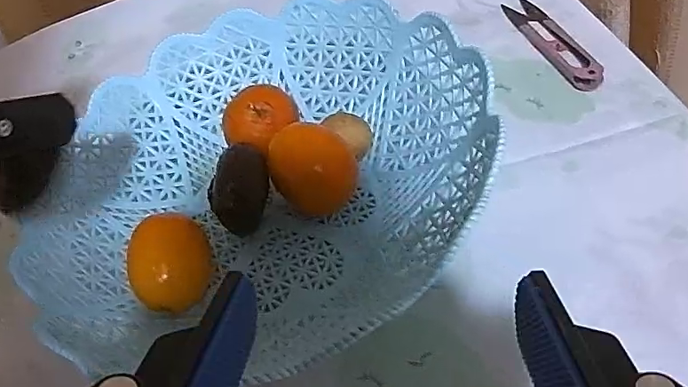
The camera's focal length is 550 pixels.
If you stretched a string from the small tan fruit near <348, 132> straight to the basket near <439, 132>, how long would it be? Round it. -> 4 cm
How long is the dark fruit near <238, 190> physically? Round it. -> 4 cm
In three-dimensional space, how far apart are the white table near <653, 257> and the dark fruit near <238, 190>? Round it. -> 17 cm
